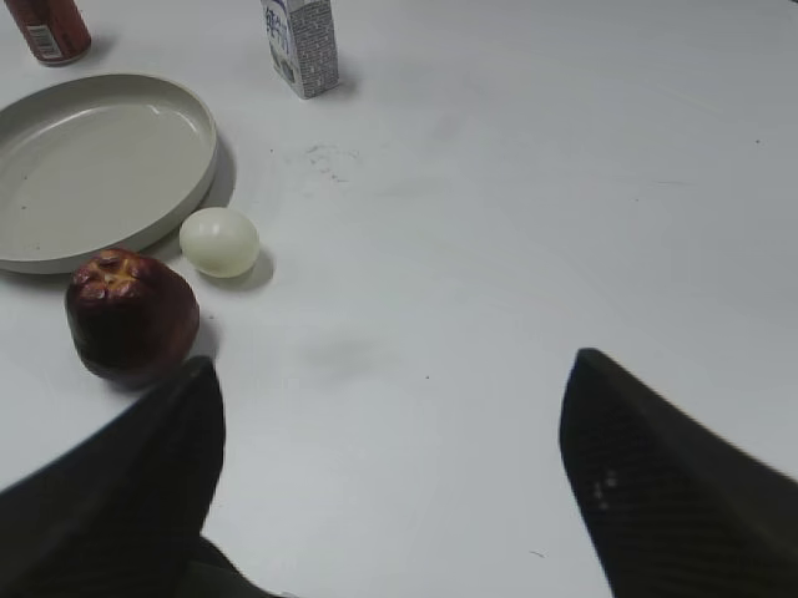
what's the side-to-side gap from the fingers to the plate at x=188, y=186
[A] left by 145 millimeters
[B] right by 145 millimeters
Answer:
[A] left by 145 millimeters
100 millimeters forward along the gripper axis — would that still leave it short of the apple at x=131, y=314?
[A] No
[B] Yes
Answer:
[B] Yes
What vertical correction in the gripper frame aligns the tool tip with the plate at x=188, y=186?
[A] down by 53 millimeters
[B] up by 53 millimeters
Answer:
[A] down by 53 millimeters
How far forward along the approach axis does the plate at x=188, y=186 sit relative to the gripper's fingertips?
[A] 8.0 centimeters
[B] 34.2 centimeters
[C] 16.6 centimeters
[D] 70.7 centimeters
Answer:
[B] 34.2 centimeters
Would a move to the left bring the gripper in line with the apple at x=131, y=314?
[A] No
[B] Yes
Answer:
[B] Yes
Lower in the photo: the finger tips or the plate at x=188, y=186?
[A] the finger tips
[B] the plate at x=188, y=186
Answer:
[A] the finger tips
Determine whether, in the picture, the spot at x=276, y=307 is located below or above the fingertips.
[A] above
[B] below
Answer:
[A] above
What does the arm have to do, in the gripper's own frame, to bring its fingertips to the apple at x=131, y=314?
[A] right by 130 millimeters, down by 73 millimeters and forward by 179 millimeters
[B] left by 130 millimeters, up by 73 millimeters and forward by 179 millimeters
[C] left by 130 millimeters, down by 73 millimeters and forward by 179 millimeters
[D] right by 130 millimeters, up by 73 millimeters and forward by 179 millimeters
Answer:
[C] left by 130 millimeters, down by 73 millimeters and forward by 179 millimeters
